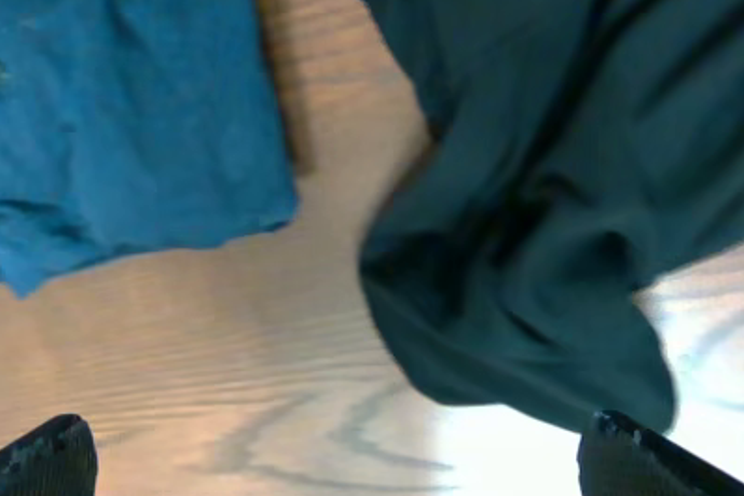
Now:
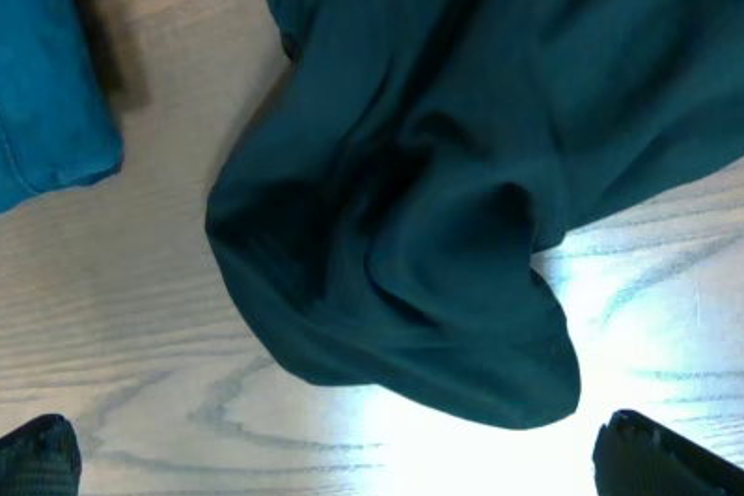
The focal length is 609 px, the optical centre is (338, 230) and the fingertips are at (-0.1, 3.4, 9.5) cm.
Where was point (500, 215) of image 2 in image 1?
[604, 255]
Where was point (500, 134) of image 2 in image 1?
[604, 188]
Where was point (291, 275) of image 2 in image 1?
[432, 303]
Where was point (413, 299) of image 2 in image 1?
[534, 321]
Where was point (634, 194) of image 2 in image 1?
[720, 244]
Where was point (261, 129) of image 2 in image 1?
[409, 190]
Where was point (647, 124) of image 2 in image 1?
[725, 185]
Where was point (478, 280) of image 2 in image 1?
[587, 306]
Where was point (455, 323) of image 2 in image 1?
[569, 342]
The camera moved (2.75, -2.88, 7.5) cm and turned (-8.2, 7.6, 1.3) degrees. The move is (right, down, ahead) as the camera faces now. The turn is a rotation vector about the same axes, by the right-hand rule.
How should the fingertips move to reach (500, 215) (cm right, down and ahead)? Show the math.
Same point in image 1: (604, 255)
Lens distortion: small
Without the rotation = (604, 255) rotated by (8.2, -7.6, -1.3) degrees = (513, 163)
Disparity in y = 163 − 215 = -52 px
Pixels from centre = 163 − 230 = -67 px
Depth = (focal length × move down − pixels from centre × move ahead) ÷ disparity = (609 × (-2.88) − (-67) × 7.5) ÷ (-52) = (-1753.92 − (-502.5)) ÷ (-52) = -1251.42 ÷ (-52) = 24.1 cm
Right of the camera = (x − centre x) × depth ÷ focal length = (500 − 338) × 24.1 ÷ 609 = 6.4 cm
Down from the camera = (y − centre y) × depth ÷ focal length = (215 − 230) × 24.1 ÷ 609 = -0.6 cm
From the fingertips = (right, down, depth) − fingertips = (6.4, -0.6, 24.1) − (-0.1, 3.4, 9.5) = (6.5, -4.0, 14.6) cm
Between the fingers? no
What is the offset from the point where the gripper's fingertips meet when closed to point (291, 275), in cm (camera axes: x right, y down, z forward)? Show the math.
Same point in image 1: (432, 303)
Lens distortion: small
Without the rotation = (432, 303) rotated by (8.2, -7.6, -1.3) degrees = (351, 214)
Disparity in y = 214 − 275 = -61 px
Pixels from centre = 214 − 230 = -16 px
Depth = (focal length × move down − pixels from centre × move ahead) ÷ disparity = (609 × (-2.88) − (-16) × 7.5) ÷ (-61) = (-1753.92 − (-120)) ÷ (-61) = -1633.92 ÷ (-61) = 26.8 cm
Right of the camera = (x − centre x) × depth ÷ focal length = (291 − 338) × 26.8 ÷ 609 = -2.1 cm
Down from the camera = (y − centre y) × depth ÷ focal length = (275 − 230) × 26.8 ÷ 609 = 2.0 cm
From the fingertips = (right, down, depth) − fingertips = (-2.1, 2.0, 26.8) − (-0.1, 3.4, 9.5) = (-2.0, -1.4, 17.3) cm
Between the fingers? no
